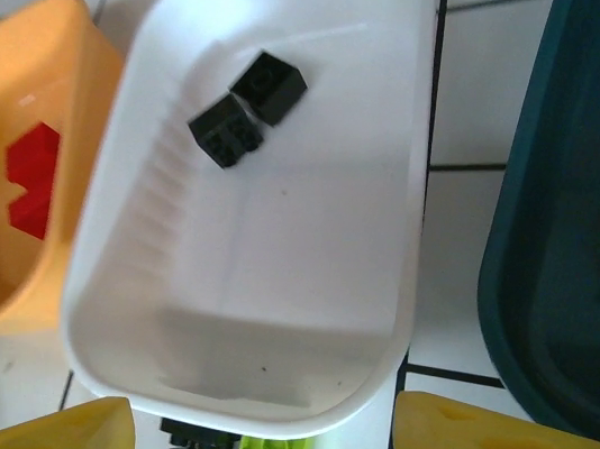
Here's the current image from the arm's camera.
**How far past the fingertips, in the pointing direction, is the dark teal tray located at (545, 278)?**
9.1 cm

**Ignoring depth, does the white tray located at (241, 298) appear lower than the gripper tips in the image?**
no

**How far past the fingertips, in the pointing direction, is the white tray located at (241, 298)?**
14.0 cm

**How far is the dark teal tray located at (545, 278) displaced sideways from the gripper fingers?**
right 12.0 cm

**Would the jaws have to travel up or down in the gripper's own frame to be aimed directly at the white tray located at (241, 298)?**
down

